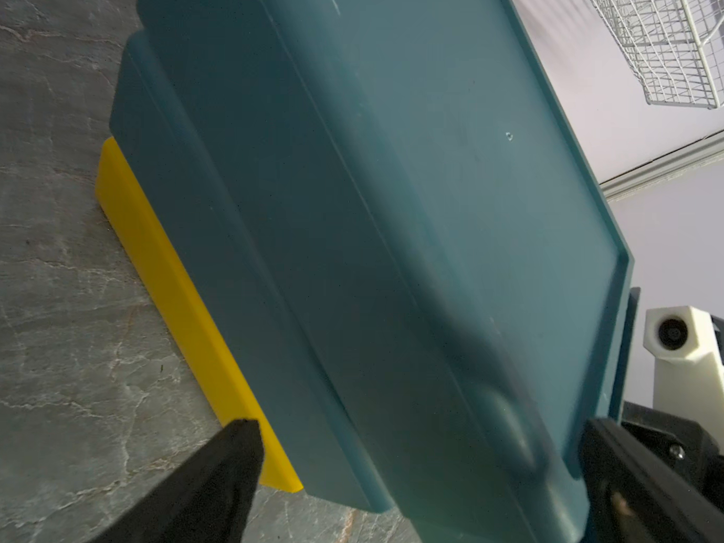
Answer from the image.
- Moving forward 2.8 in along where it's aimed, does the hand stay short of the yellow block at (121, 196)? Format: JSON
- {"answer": true}
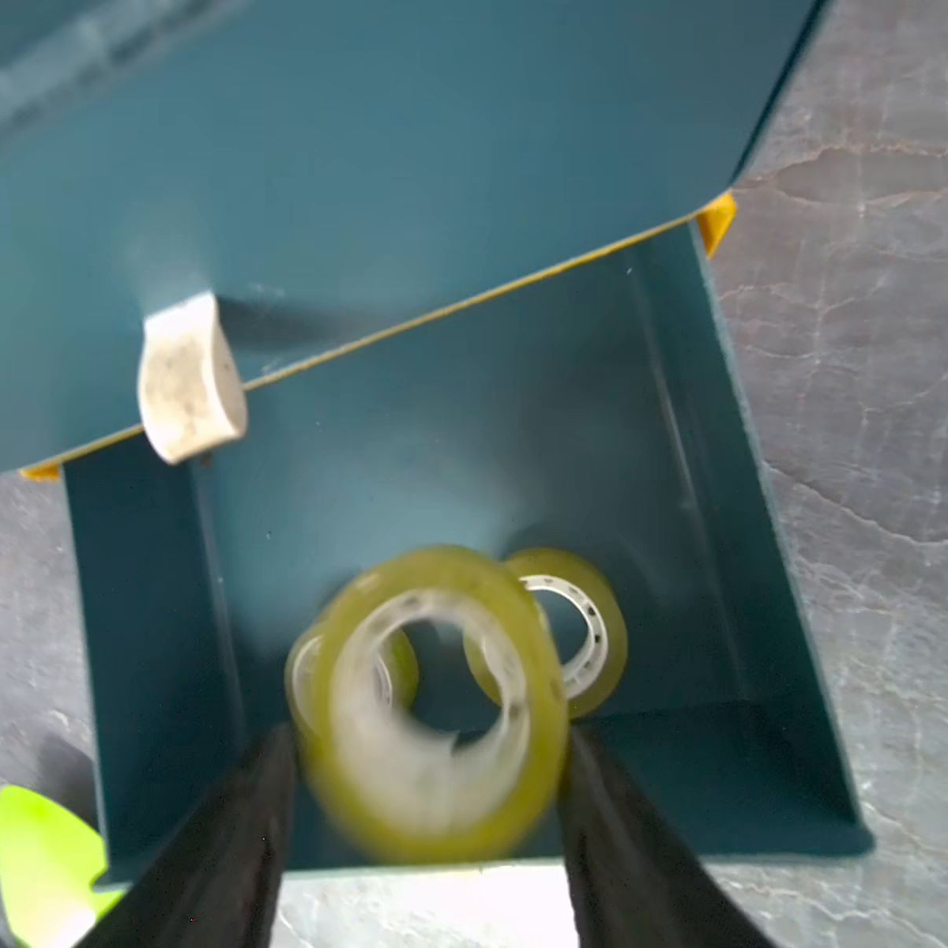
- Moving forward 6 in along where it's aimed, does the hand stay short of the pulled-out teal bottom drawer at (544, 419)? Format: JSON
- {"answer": false}
